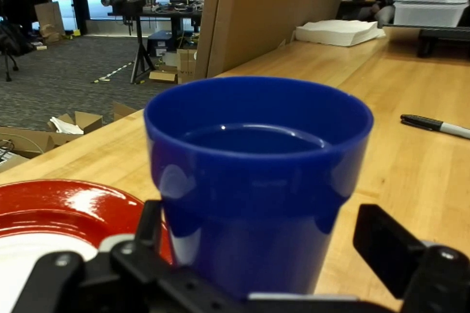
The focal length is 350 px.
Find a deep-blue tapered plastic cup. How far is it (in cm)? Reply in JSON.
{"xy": [258, 138], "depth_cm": 18.9}
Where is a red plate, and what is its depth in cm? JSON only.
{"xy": [88, 211], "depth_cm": 29.5}
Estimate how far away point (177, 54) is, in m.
4.116
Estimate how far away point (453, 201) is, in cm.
34.1
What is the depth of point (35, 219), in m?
0.294
